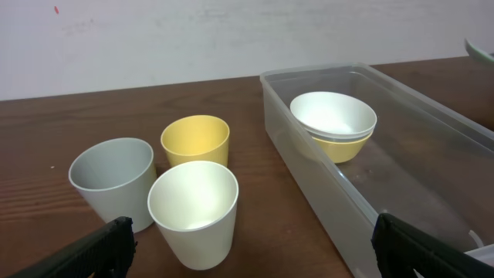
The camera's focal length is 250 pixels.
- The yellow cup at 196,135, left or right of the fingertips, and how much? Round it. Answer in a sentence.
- The side-to-side move that centers the gripper on the yellow cup at 196,135 is 7 cm to the left.
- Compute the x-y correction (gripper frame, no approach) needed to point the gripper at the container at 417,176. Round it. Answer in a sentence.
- The sideways and vertical offset from the gripper's axis to the container at 417,176 is 23 cm to the right and 12 cm down.
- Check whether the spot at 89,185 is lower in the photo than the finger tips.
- No.
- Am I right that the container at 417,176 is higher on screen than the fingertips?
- Yes.
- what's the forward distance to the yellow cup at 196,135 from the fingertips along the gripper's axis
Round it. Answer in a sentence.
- The fingertips would come level with the yellow cup at 196,135 after a forward move of 22 cm.
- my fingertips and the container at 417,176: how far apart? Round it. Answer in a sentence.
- From the fingertips, the distance to the container at 417,176 comes to 34 cm.
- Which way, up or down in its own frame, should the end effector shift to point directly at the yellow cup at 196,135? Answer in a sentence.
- For pointing at the yellow cup at 196,135, the required vertical shift in gripper coordinates is down.
